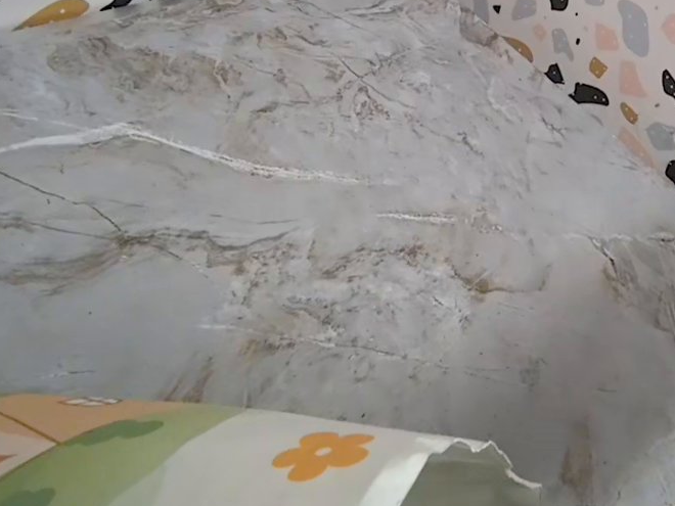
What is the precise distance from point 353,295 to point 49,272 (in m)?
0.19

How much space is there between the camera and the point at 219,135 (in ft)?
1.89

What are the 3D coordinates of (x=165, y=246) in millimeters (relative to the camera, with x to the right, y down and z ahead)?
(-109, -7, 508)

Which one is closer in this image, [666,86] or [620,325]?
[620,325]

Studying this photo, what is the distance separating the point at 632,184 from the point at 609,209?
0.05 metres

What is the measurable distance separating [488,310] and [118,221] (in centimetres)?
26.7

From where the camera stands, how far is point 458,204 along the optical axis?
0.58 meters

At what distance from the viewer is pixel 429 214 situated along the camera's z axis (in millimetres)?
568

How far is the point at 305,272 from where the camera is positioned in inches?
20.16

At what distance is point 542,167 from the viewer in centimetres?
63.0

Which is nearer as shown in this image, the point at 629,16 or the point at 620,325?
the point at 620,325

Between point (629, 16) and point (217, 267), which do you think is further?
point (629, 16)

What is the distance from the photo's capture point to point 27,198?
0.51 meters

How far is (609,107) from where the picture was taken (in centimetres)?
75.1

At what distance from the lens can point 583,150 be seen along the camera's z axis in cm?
65.7

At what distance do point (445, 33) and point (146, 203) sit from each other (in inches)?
14.62

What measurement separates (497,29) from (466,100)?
0.21m

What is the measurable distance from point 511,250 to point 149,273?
0.892 ft

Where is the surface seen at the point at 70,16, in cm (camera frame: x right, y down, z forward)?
(-22.4, -19.7, 65.4)

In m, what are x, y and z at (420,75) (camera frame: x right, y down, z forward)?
(0.087, -0.166, 0.674)

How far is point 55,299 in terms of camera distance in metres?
0.47
